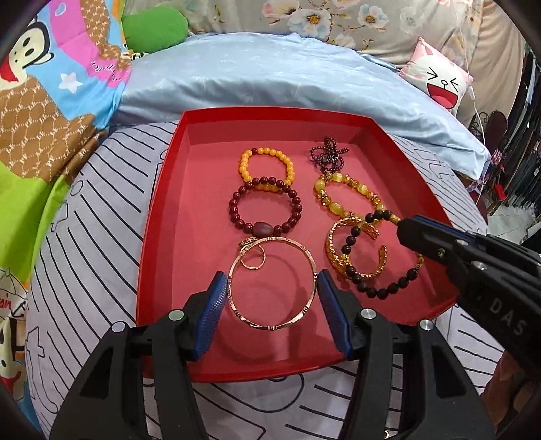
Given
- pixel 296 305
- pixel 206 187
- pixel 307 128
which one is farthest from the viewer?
pixel 307 128

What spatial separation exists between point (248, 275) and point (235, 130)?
6.68 inches

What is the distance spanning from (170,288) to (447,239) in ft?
0.60

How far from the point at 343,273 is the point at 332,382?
8.8cm

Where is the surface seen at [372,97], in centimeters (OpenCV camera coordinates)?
(22.2, -26.5, 35.6)

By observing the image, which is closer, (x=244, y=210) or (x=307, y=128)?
(x=244, y=210)

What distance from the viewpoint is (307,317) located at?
0.444 feet

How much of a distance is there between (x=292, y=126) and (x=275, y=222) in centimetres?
13.1

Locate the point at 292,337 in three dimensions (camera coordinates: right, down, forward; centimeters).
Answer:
(1.5, 8.1, 12.7)

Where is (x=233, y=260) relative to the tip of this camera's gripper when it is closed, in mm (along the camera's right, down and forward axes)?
(-28, -4, 27)

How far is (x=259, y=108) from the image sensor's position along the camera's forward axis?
0.21 m

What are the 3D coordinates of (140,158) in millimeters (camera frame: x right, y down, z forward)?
(-167, -79, 220)

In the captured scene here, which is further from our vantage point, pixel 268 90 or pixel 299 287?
pixel 268 90

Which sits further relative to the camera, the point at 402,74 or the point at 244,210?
the point at 402,74

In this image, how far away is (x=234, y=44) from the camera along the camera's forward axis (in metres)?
0.58

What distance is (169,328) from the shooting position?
0.07 metres

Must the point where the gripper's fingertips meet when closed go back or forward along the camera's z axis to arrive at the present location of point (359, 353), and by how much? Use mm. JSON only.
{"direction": "back", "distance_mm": 68}

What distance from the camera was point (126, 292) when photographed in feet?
0.43

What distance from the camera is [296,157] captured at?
23.6cm

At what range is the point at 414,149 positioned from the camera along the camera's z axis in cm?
30.7

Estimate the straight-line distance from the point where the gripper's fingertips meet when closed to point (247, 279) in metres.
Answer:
0.03

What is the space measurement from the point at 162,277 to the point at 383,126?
487 millimetres

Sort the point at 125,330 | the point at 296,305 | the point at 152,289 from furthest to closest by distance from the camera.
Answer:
1. the point at 296,305
2. the point at 152,289
3. the point at 125,330

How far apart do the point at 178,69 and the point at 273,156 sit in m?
0.35

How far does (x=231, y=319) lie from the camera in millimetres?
131

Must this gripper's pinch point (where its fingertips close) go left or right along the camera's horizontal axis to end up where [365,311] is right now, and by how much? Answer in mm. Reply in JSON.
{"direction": "right", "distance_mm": 40}

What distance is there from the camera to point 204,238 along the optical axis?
0.17 metres
